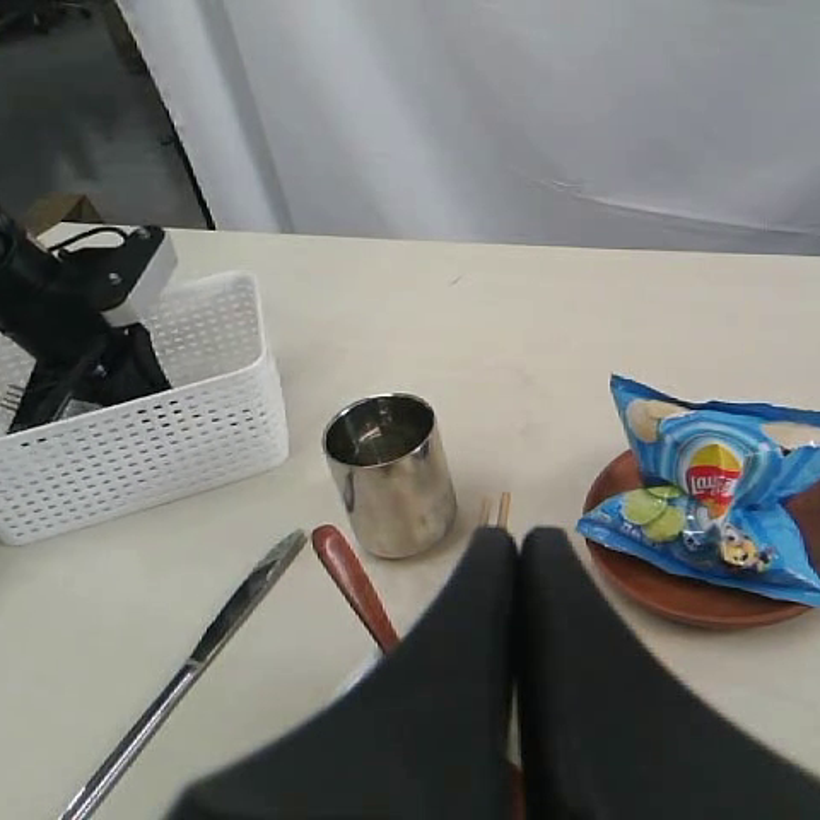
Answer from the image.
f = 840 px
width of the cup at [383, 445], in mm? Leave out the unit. 61
